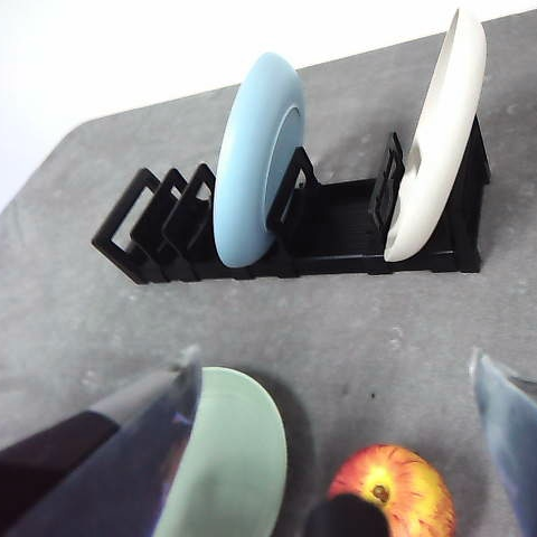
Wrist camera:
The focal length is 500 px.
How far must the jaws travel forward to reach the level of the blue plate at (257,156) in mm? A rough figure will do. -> 282
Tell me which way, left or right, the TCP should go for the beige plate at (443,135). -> right
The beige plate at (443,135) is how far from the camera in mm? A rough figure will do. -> 310
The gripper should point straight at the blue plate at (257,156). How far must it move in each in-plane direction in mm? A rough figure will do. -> left by 62 and up by 11
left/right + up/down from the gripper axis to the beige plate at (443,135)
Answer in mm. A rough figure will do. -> right by 65 and up by 35
